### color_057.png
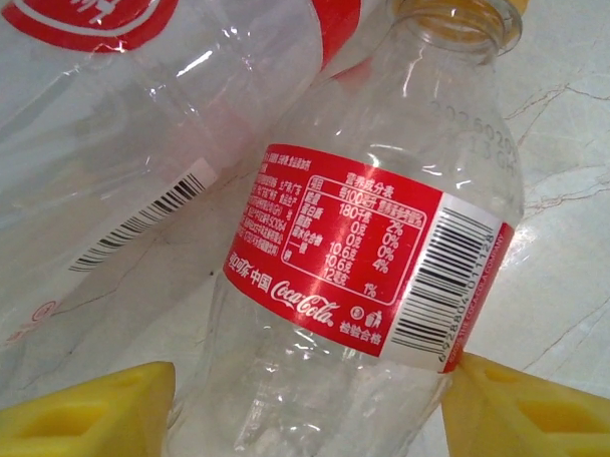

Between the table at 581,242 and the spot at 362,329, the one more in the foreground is the spot at 362,329.
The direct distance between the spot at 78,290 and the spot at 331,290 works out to 9.4 centimetres.
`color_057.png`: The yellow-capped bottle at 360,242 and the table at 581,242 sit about 10.7 centimetres from each other.
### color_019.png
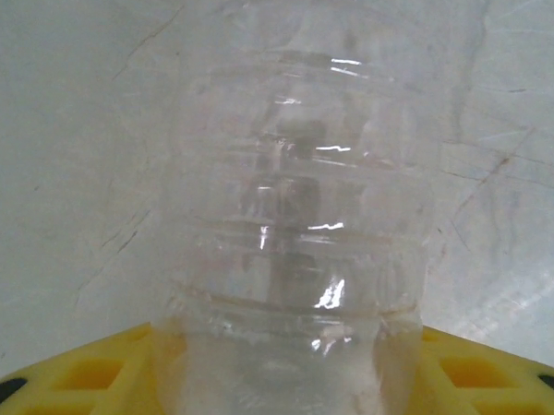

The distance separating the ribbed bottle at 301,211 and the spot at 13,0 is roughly 11.9 centimetres.
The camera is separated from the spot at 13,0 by 11.9 centimetres.
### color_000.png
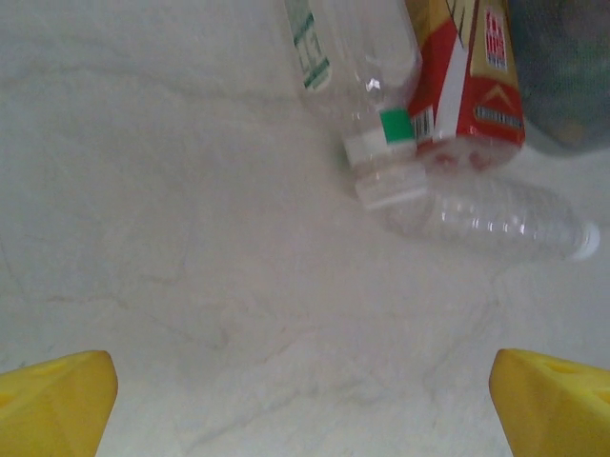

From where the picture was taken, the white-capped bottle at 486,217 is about 22.6 centimetres away.
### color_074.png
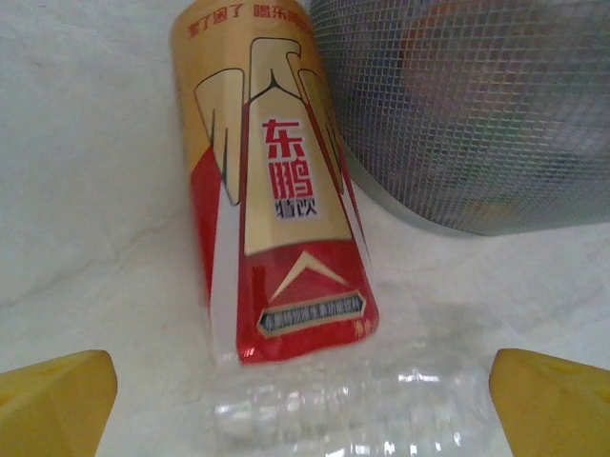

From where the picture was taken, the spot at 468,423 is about 21.2 centimetres away.
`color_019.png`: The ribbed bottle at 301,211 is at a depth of 11.4 centimetres.
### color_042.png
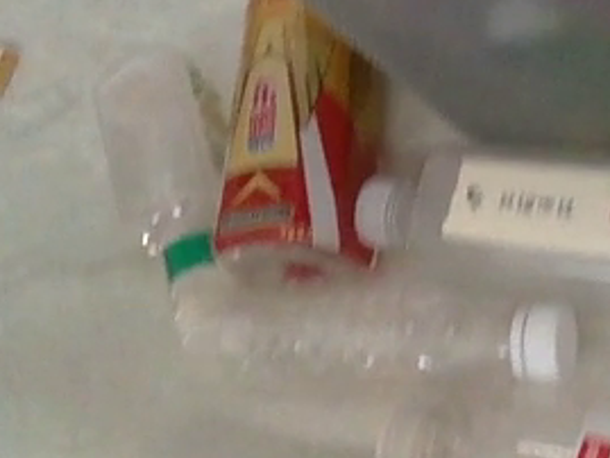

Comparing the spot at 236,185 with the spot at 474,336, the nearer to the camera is the spot at 474,336.
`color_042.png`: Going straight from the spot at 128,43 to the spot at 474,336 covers 33.4 centimetres.
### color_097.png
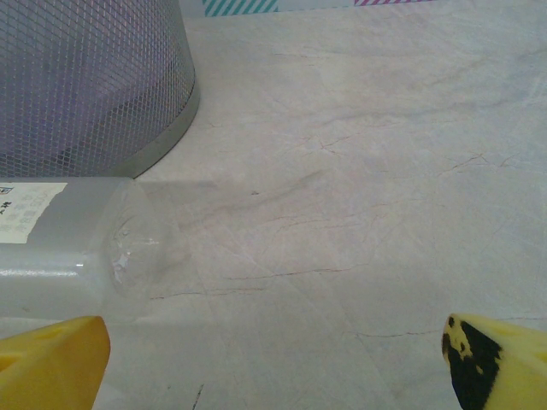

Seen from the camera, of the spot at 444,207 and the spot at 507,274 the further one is the spot at 444,207.
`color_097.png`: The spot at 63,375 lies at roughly 7.5 centimetres from the camera.
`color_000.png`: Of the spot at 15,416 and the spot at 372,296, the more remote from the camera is the spot at 372,296.
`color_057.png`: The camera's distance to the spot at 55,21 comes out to 7.0 centimetres.
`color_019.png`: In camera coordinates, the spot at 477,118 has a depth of 11.7 centimetres.
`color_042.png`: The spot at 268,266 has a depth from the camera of 40.5 centimetres.
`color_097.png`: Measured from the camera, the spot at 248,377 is 14.5 centimetres away.
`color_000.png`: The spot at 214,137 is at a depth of 21.3 centimetres.
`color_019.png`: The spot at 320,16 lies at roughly 11.6 centimetres from the camera.
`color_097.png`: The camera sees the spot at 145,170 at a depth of 23.1 centimetres.
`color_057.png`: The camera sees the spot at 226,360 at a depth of 8.1 centimetres.
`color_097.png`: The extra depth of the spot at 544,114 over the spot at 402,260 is 5.8 centimetres.
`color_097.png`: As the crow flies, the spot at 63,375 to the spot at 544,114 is 30.0 centimetres.
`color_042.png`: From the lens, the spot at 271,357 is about 40.1 centimetres away.
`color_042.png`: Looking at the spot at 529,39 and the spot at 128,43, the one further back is the spot at 128,43.
